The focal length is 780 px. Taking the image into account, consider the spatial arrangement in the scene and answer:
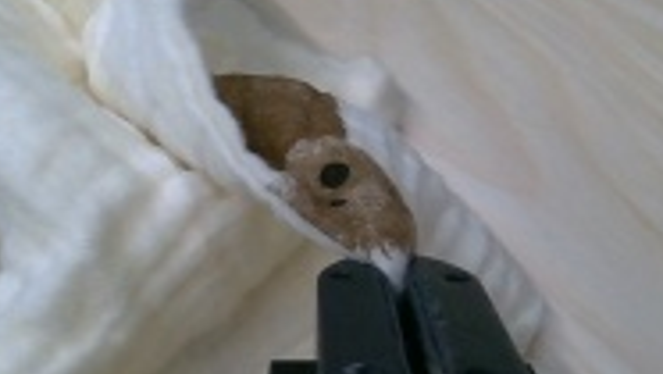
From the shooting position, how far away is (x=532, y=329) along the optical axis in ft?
0.48

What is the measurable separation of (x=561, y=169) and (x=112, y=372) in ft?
0.34

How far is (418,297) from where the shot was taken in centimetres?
9.5

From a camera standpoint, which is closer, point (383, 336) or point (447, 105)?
point (383, 336)

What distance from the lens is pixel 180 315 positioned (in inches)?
5.53

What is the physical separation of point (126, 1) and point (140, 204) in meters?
0.04

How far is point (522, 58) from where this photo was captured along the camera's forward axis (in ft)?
0.63

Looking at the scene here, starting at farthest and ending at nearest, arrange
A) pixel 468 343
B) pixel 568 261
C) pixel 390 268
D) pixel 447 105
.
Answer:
pixel 447 105, pixel 568 261, pixel 390 268, pixel 468 343

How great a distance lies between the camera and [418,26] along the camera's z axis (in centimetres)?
20.2

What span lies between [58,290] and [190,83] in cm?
3.8

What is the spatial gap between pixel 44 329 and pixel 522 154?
10.7cm

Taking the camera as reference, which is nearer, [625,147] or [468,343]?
[468,343]

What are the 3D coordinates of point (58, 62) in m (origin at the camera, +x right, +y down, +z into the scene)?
(-0.053, -0.024, 0.152)

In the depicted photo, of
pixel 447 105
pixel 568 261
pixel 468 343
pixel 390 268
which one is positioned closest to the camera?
pixel 468 343

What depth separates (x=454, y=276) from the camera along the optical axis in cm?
10.0

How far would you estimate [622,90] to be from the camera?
18.1 cm

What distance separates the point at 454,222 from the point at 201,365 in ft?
0.19

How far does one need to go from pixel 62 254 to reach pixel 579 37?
0.440ft

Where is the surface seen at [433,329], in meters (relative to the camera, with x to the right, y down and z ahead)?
(0.011, 0.016, 0.086)

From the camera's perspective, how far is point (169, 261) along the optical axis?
129mm

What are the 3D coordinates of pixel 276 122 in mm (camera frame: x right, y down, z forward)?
(-9, -10, 129)

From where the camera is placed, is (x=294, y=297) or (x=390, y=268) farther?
(x=294, y=297)

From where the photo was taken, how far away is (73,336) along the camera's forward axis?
0.12 m
